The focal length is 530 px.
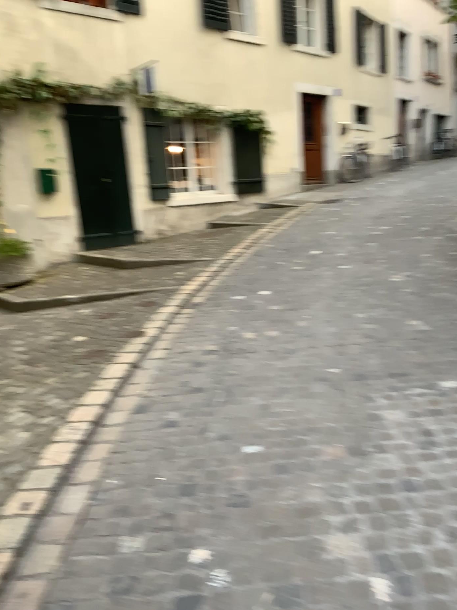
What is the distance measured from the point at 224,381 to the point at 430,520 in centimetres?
168

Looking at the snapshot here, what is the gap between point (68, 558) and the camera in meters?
1.96

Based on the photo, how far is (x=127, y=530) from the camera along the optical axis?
207 cm

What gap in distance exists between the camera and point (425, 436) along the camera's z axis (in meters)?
2.49

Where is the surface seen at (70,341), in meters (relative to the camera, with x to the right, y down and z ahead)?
(-1.32, 0.31, 4.46)

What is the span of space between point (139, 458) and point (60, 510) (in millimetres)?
463

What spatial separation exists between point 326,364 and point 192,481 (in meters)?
1.43

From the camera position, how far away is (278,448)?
2.53 meters

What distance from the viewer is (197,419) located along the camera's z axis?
294cm

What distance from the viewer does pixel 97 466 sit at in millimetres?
2558

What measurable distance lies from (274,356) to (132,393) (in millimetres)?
1008

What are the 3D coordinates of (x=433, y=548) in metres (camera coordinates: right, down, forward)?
(0.69, 0.82, 1.80)

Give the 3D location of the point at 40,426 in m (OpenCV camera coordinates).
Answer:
(-1.06, 0.68, 3.01)

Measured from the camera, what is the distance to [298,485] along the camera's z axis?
223cm

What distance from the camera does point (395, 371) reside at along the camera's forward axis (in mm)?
3228

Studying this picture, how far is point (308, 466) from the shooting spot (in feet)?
7.74

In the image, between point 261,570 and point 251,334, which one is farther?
point 251,334

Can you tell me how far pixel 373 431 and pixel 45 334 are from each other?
3.18 meters

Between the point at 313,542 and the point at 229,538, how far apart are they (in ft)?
1.01
